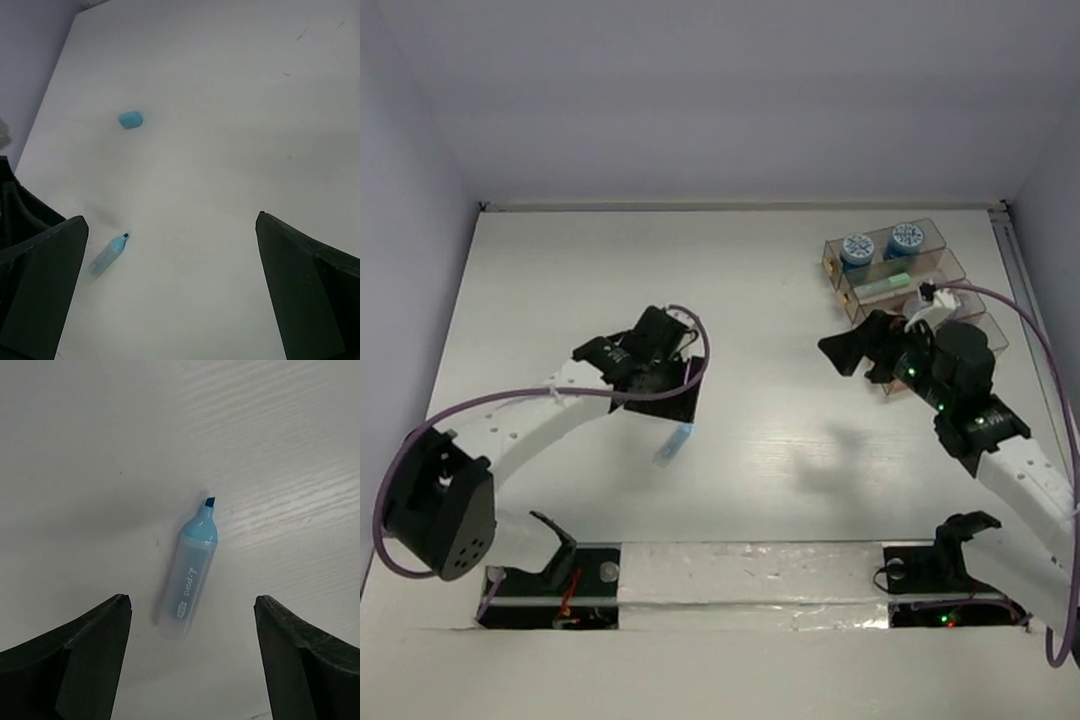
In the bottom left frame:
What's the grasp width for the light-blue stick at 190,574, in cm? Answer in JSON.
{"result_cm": 2.4}

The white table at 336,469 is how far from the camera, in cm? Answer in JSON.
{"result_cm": 20.0}

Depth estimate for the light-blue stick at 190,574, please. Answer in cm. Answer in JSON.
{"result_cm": 20.6}

